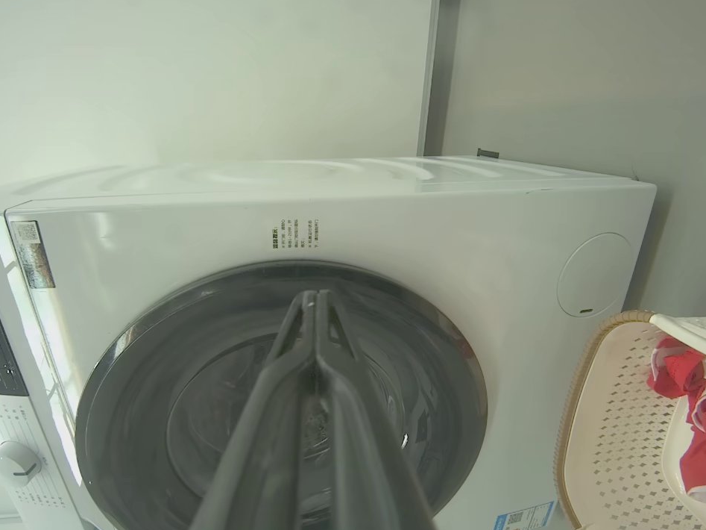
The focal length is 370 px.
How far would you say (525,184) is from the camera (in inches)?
17.90

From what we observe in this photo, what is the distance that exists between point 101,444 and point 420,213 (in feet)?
1.478

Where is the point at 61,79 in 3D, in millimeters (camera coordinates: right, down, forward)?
(-681, -435, 833)

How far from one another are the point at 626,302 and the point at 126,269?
0.652 meters

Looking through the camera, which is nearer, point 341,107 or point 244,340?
point 244,340

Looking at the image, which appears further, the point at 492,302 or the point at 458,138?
the point at 458,138

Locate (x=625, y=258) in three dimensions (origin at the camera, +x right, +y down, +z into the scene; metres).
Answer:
(0.351, -0.008, 0.487)

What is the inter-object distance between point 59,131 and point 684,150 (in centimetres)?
120.4

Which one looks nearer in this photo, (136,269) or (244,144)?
(136,269)

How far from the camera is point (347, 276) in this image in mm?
388

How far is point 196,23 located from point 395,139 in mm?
555

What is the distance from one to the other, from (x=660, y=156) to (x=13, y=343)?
2.702ft

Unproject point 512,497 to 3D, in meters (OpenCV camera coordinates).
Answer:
(0.268, 0.389, 0.593)

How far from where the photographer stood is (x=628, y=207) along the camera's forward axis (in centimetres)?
46.5

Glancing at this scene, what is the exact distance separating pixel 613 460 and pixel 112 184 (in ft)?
2.388

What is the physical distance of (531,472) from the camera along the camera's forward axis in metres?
0.582

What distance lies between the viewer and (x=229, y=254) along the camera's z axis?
1.230 ft

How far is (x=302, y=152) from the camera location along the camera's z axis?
1005mm

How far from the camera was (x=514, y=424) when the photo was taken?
1.752 ft

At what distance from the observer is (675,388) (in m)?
0.399

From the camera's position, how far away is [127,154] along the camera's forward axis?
915 millimetres
